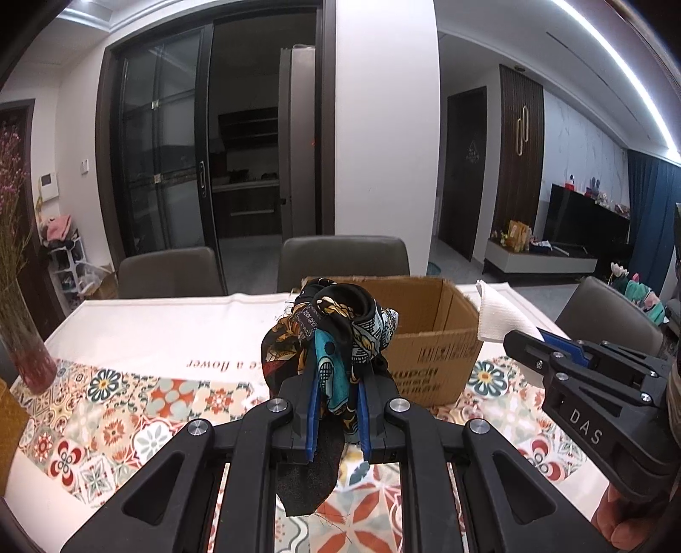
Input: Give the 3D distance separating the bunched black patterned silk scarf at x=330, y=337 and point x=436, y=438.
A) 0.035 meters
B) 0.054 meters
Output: B)
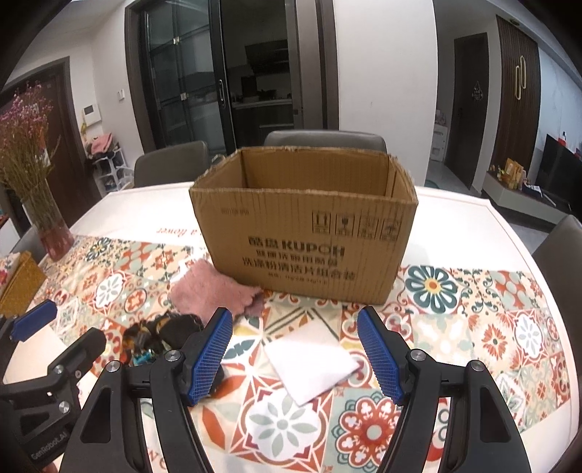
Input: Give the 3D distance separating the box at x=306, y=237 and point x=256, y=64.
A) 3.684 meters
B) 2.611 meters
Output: A)
